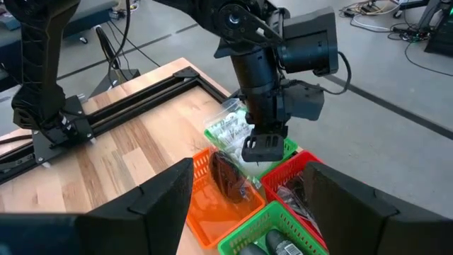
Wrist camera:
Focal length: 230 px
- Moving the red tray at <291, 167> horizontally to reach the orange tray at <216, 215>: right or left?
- Left.
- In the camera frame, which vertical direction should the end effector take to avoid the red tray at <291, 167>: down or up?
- Up.
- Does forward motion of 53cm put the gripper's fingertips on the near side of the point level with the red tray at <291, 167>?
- Nope.
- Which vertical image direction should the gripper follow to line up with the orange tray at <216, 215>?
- Down.
